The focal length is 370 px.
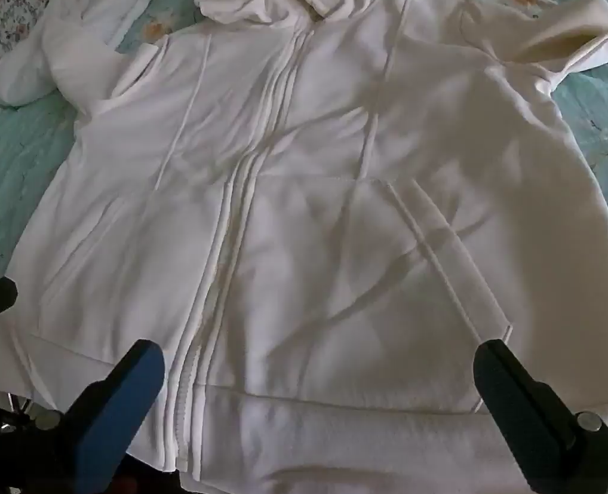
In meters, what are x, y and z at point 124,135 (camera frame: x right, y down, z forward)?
(-0.197, -0.119, 0.354)

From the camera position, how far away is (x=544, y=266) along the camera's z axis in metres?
0.158

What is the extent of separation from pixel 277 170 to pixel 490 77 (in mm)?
190

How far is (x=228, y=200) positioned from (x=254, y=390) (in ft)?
0.446

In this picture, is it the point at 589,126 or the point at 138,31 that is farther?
the point at 138,31

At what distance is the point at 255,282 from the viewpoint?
0.705ft

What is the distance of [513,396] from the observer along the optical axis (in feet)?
0.249

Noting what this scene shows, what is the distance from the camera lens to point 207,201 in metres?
0.262

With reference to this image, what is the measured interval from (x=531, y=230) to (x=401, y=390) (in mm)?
110

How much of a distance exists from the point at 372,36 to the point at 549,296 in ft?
1.027

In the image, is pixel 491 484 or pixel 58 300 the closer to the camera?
pixel 491 484

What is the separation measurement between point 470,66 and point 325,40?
0.162 meters

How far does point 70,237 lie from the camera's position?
11.16 inches

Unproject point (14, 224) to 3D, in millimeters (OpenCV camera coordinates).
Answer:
(-354, -23, 343)

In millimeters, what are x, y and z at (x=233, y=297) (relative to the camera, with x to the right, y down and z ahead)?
(-41, 30, 212)

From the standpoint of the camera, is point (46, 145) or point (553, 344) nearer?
point (553, 344)

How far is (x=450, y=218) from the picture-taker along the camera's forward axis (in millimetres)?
202

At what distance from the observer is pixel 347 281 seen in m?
0.201

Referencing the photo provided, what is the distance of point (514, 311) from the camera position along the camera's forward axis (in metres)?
0.155

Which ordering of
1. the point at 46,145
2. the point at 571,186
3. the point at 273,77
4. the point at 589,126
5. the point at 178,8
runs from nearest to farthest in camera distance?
the point at 571,186, the point at 589,126, the point at 273,77, the point at 46,145, the point at 178,8

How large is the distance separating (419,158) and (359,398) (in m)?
0.164

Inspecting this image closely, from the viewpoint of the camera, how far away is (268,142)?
28.3 centimetres

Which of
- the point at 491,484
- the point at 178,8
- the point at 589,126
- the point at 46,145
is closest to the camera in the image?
the point at 491,484
